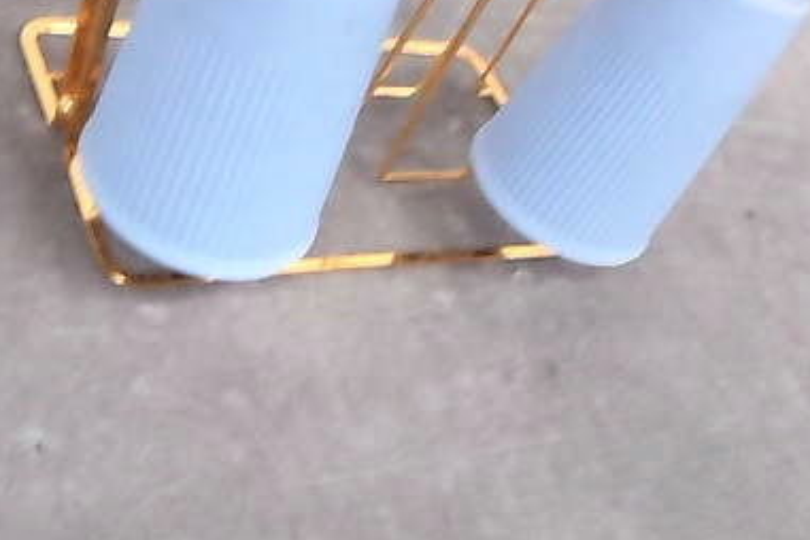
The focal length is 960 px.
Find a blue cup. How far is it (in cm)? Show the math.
Pixel: (613, 124)
Endpoints: (573, 25), (715, 147)
Size in pixels = sqrt((715 - 573)^2 + (147 - 25)^2) = 187 px
True size ≈ 7.0 cm
Distance from the camera = focal length * true size / size in pixels = 960 * 7.0 / 187 = 35.9 cm
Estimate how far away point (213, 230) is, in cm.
29.3
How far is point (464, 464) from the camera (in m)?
0.364
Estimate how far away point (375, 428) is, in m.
0.357
